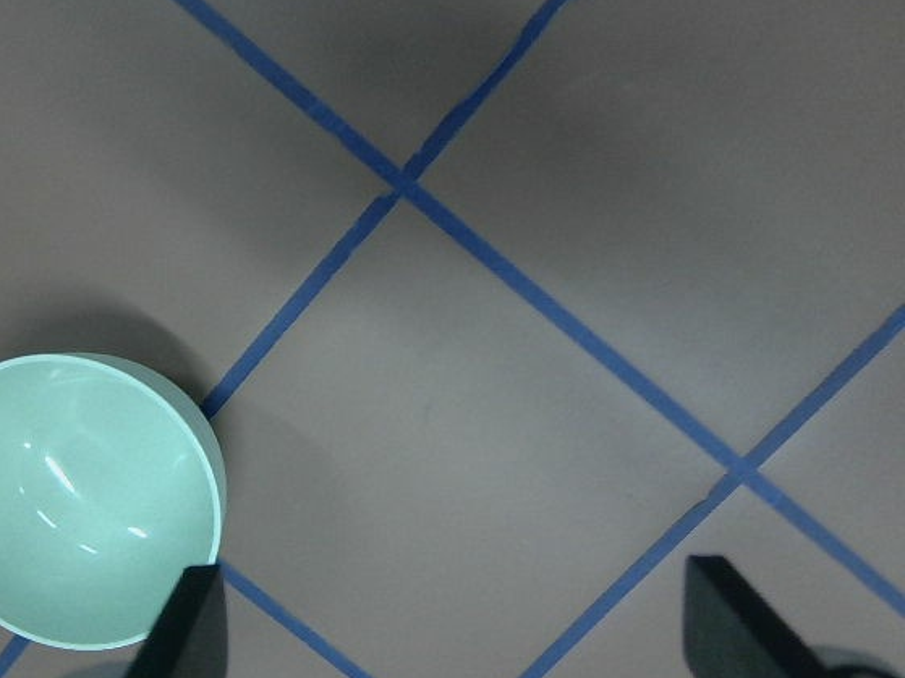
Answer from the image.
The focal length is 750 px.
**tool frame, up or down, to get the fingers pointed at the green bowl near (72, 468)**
down

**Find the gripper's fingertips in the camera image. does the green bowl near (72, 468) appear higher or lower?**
higher

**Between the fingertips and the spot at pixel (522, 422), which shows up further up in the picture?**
the spot at pixel (522, 422)

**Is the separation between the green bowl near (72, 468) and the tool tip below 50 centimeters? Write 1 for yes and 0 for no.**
1

